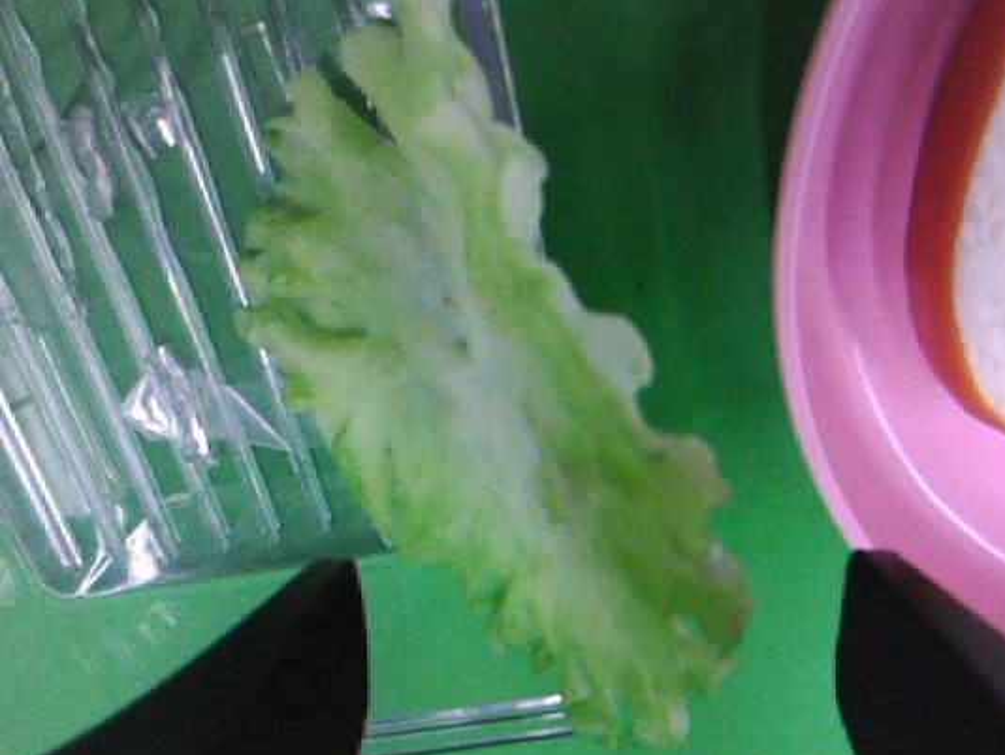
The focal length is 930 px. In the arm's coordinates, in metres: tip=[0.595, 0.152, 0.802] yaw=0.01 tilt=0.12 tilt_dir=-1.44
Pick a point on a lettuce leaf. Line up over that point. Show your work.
Lettuce leaf: pixel (471, 394)
Going straight down, the gripper lands at: (597, 602)
Error right in the image ≈ -0.020 m
Error up in the image ≈ 0.009 m
Image right, in the arm's axes = (cos(yaw), sin(yaw)) = (cos(0.01), sin(0.01)) = (1.000, 0.010)
Image up, in the arm's axes = (-sin(yaw), cos(yaw)) = (-0.010, 1.000)
Move = error right × image right + error up × image up = -0.020 × (1.000, 0.010) + 0.009 × (-0.010, 1.000) = (-0.020, 0.009) m
New position = tip + move = (0.595, 0.152) + (-0.020, 0.009) = (0.575, 0.161) m
Distance to move = √((-0.020)² + 0.009²) = 0.022 m
Already lined up (within 0.02 m)? 0.022 ≥ 0.02, so no
